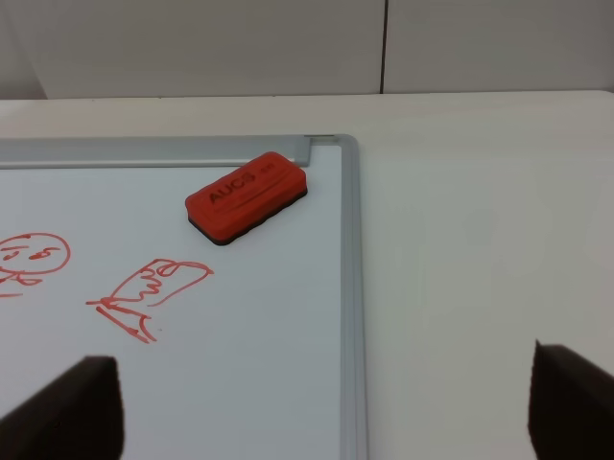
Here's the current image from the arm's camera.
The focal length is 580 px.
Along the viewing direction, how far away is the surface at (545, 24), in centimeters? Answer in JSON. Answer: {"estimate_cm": 64.6}
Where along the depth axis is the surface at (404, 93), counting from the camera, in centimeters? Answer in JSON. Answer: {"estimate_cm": 70.6}
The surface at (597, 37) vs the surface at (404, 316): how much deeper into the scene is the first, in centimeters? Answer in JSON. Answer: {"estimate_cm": 20.2}
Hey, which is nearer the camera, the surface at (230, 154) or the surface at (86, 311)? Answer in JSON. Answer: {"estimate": "surface at (86, 311)"}
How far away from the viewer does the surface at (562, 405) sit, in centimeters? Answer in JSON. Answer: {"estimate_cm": 10.5}
